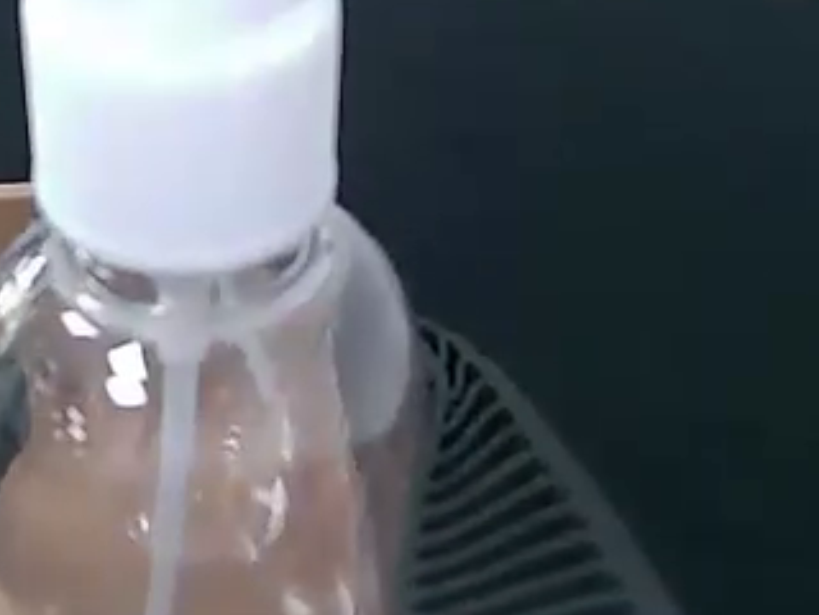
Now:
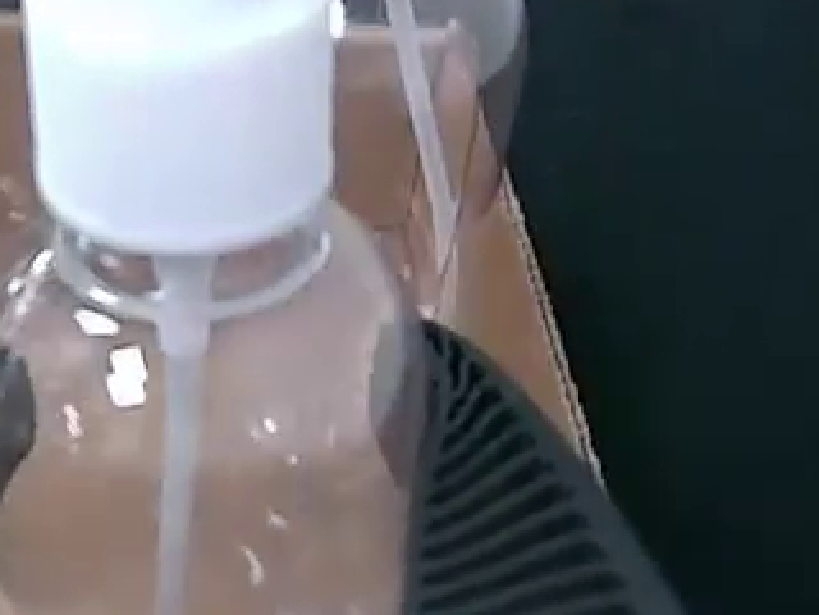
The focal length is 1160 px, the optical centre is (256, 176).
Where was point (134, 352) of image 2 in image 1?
moved
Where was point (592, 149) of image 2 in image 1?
[433, 266]
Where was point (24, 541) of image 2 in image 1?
moved
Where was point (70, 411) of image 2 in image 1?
moved
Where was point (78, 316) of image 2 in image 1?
moved
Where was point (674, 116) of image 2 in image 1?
[504, 232]
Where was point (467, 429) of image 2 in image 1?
on the gripper
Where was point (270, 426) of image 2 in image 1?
moved
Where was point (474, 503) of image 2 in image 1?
on the gripper
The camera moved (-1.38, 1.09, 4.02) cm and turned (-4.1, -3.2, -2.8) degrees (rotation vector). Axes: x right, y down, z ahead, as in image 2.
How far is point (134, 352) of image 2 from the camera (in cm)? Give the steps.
In image 1: it moved, so can't triangulate
Depth by eye: about 10.2 cm
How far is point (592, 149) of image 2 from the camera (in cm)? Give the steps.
In image 1: (433, 266)
Lens distortion: small
Corrected for the turn = (433, 266) rotated by (4.1, 3.2, 2.8) degrees = (497, 193)
Shift in x = 497 - 592 = -95 px
Pixels from centre = 497 - 256 = 241 px
Depth = (focal length * move right - pixels from centre * move ahead) / shift = (1160 * (-1.38) - 241 * 4.02) / (-95) = (-1600.8 - 968.82) / (-95) = -2569.62 / (-95) = 27.0 cm
